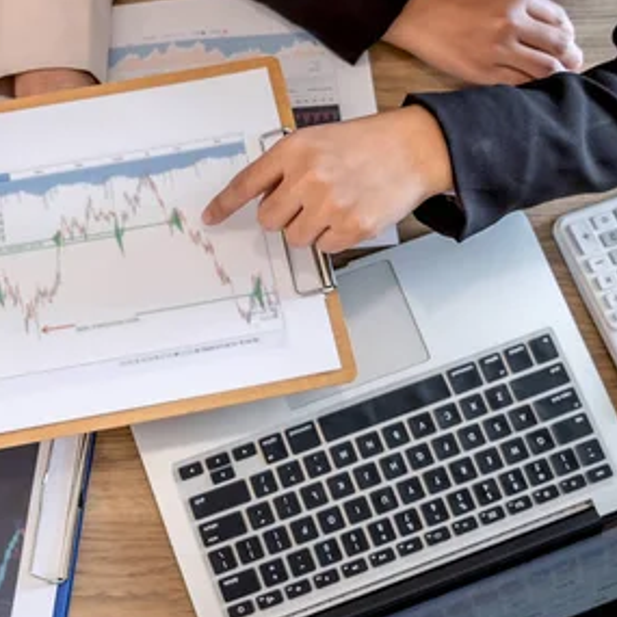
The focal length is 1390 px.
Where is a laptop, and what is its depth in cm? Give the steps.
Location: (395, 457)
Opposite edges: (191, 596), (576, 332)
Span in pixels = √((576 − 191)² + (596 − 332)²) = 467 px
True span ≈ 30.6 cm
Distance from the camera = focal length × true span ÷ span in pixels = 1390 × 30.6 ÷ 467 = 91.1 cm
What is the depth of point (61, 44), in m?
0.955
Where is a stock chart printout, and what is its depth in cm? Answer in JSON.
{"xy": [70, 269], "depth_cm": 89.2}
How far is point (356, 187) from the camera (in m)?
0.876
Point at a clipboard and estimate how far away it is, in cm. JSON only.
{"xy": [297, 260], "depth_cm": 90.1}
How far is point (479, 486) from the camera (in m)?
0.904
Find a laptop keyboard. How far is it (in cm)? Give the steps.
Location: (392, 477)
Opposite edges: (202, 542), (583, 408)
Span in pixels = √((583 − 202)² + (542 − 408)²) = 404 px
True span ≈ 26.4 cm
Distance from the camera = focal length × true span ÷ span in pixels = 1390 × 26.4 ÷ 404 = 90.8 cm
